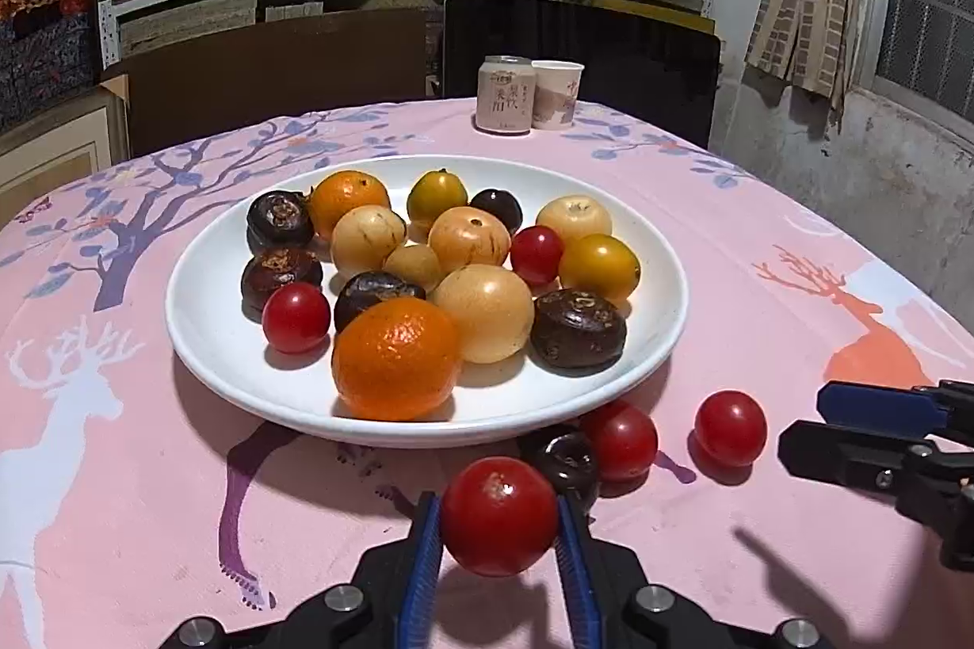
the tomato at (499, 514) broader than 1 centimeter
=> Yes
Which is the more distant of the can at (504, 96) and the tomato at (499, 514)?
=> The can
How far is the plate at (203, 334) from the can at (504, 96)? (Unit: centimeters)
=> Roughly 43.6 centimeters
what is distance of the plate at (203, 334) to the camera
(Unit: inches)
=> Roughly 7.2 inches
